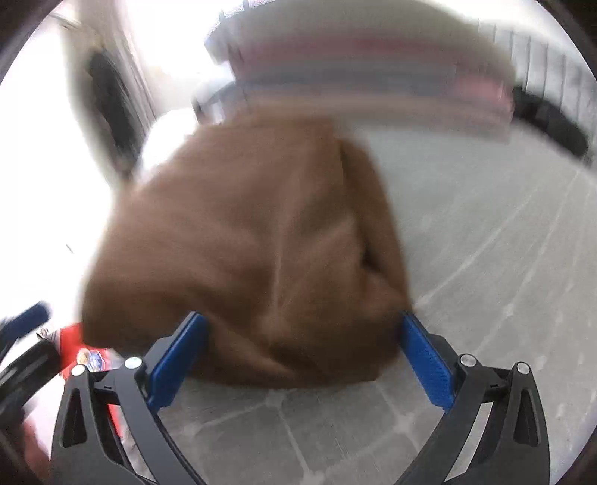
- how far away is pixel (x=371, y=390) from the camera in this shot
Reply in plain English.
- Roughly 0.15 metres from the viewpoint.
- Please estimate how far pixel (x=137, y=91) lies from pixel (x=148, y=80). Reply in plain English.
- Around 0.16 metres.
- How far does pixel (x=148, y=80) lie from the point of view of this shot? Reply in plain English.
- Roughly 1.41 metres.
